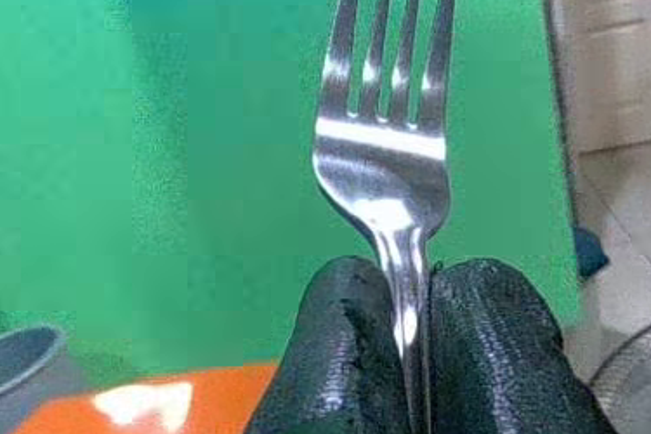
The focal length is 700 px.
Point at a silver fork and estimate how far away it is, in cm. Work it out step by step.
Position in the image: (379, 157)
Edge pixels: (328, 197), (448, 202)
Apparent size = √((448 − 328)² + (202 − 197)²) = 120 px
Actual size ≈ 2.0 cm
Distance from the camera = focal length × actual size / apparent size = 700 × 2.0 / 120 = 11.7 cm
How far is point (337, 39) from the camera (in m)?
0.129
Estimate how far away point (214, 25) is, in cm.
39.0
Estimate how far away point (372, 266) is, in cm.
9.7
